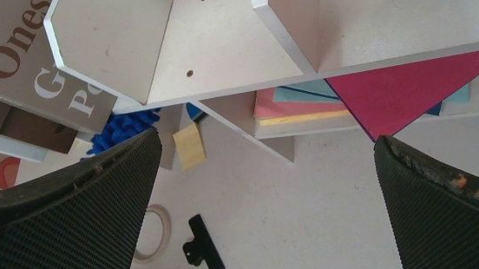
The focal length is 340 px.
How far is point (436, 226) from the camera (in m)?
0.096
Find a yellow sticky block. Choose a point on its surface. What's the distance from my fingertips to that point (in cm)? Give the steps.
Where the fingertips would meet: pixel (267, 140), depth ≈ 14.9 cm
Yellow sticky block: pixel (189, 144), depth ≈ 62.8 cm
Ahead = object depth − fingertip depth = 62.8 − 14.9 = 47.9 cm
Right of the fingertips ≈ -14.7 cm
Down from the fingertips ≈ 6.4 cm
Total distance = √(ahead² + right² + down²) = √(47.9² + (-14.7)² + 6.4²) = 50.5 cm
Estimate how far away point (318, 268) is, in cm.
44.9
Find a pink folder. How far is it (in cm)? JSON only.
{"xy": [386, 98], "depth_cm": 35.8}
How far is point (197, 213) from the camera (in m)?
0.568
